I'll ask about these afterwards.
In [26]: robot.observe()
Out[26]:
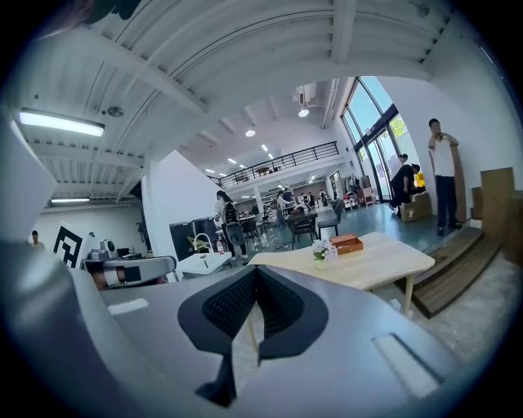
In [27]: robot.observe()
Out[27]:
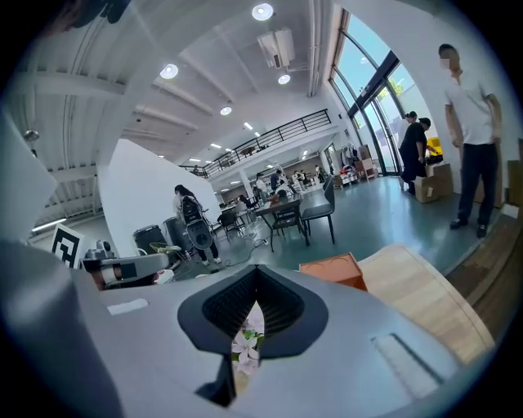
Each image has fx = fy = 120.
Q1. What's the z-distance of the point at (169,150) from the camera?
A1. 6.54 m.

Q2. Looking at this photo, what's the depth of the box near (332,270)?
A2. 0.42 m.

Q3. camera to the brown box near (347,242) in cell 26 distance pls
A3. 0.94 m.

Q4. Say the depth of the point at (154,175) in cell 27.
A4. 2.79 m.

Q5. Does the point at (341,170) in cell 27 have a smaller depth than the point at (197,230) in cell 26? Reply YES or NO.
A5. NO.

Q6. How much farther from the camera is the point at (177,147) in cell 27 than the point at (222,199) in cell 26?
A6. 4.27 m.

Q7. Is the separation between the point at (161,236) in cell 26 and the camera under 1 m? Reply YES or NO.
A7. NO.

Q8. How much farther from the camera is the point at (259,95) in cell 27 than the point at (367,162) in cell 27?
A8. 1.76 m.

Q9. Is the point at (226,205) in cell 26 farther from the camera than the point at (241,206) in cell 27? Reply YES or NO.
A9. NO.

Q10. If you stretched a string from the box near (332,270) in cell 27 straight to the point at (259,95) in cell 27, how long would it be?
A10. 7.29 m.

